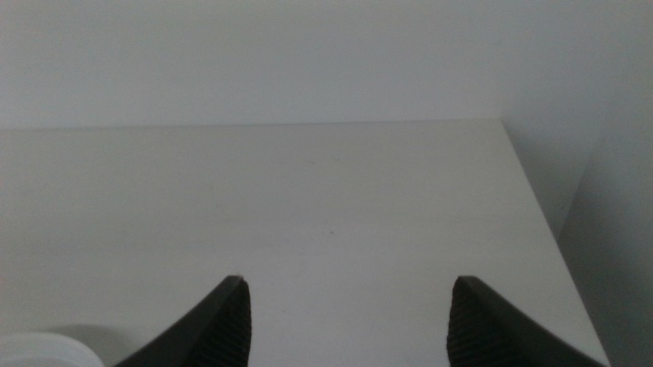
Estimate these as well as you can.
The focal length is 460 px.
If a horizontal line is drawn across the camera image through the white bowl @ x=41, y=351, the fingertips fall above it.
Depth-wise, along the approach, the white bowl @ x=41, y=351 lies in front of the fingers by 21.7 cm.
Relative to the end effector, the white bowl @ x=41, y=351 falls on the left.
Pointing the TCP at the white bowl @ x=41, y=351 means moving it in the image down.
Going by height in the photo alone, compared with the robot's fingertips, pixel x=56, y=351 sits lower.
